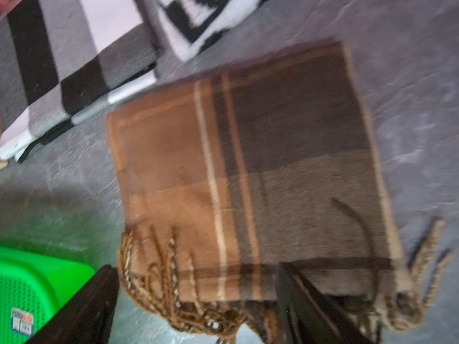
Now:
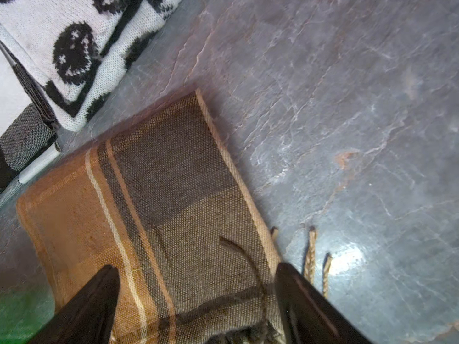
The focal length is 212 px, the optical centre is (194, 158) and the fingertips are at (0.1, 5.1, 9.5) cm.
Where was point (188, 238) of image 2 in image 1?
[294, 192]
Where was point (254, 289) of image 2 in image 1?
[365, 259]
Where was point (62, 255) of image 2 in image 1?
[143, 179]
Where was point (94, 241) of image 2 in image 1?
[185, 172]
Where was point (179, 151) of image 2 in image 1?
[308, 99]
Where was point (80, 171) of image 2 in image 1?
[186, 99]
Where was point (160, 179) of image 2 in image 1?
[278, 124]
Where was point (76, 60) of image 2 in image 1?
out of view
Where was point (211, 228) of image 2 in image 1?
[325, 187]
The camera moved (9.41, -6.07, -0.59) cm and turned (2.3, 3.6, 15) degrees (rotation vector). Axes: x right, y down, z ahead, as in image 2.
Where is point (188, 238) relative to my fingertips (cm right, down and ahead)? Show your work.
In image 1: (294, 192)
Lens distortion: small
Without the rotation = (294, 192) rotated by (-2.3, -3.6, -15) degrees = (285, 175)
Shift in x = 285 - 188 = 97 px
Pixels from centre = 285 - 194 = 91 px
Depth = (focal length * move right - pixels from centre * move ahead) / shift = (212 * 9.41 - 91 * (-0.59)) / 97 = (1994.92 - (-53.69)) / 97 = 2048.61 / 97 = 21.1 cm
Right of the camera ≈ -0.6 cm
Down from the camera ≈ 7.4 cm
From the fingertips = (right, down, depth) - fingertips = (-0.6, 7.4, 21.1) - (0.1, 5.1, 9.5) = (-0.7, 2.3, 11.6) cm
If I closed now, would that point be between the fingertips? no
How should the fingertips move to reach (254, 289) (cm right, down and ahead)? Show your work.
In image 1: (365, 259)
Lens distortion: small
Without the rotation = (365, 259) rotated by (-2.3, -3.6, -15) degrees = (367, 219)
Shift in x = 367 - 254 = 113 px
Pixels from centre = 367 - 194 = 173 px
Depth = (focal length * move right - pixels from centre * move ahead) / shift = (212 * 9.41 - 173 * (-0.59)) / 113 = (1994.92 - (-102.07)) / 113 = 2096.99 / 113 = 18.6 cm
Right of the camera ≈ 5.3 cm
Down from the camera ≈ 10.8 cm
From the fingertips = (right, down, depth) - fingertips = (5.3, 10.8, 18.6) - (0.1, 5.1, 9.5) = (5.2, 5.7, 9.1) cm
If I closed now, would that point be between the fingertips? no
